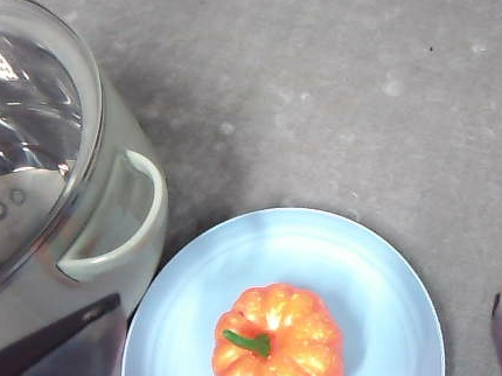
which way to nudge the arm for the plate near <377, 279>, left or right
right

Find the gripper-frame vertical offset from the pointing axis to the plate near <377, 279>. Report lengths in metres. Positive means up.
-0.108

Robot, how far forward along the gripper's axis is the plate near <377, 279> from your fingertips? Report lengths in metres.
0.208

